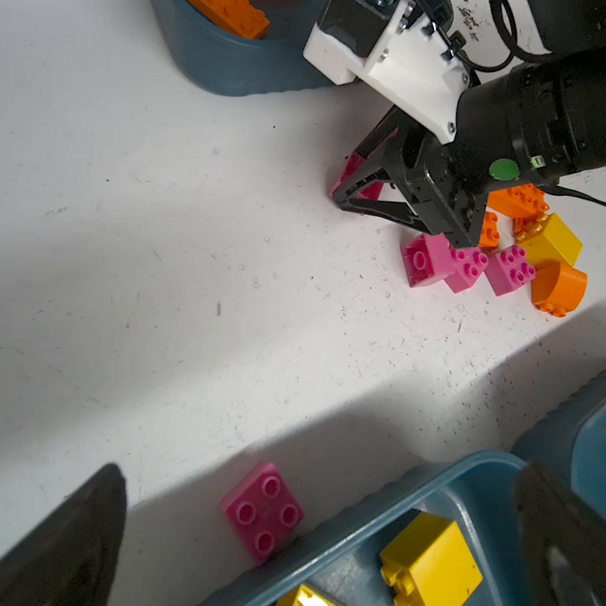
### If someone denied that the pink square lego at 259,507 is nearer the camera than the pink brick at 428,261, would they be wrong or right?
wrong

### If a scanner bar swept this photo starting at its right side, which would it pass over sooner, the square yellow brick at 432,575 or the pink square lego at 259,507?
the square yellow brick

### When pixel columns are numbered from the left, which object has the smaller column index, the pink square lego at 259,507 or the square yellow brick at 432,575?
the pink square lego

